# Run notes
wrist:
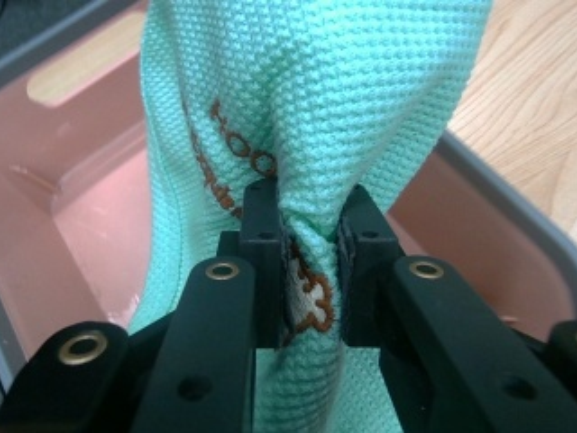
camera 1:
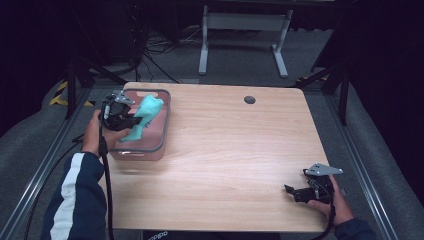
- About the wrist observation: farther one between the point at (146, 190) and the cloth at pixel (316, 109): the point at (146, 190)
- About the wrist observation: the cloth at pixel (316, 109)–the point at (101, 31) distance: 19.6 centimetres
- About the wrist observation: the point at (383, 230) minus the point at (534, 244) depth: -6.7 centimetres
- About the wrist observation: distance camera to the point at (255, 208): 9.3 centimetres
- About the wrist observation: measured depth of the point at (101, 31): 22.1 centimetres
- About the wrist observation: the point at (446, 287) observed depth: 7.1 centimetres
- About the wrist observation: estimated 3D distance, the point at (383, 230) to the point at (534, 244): 10.0 centimetres
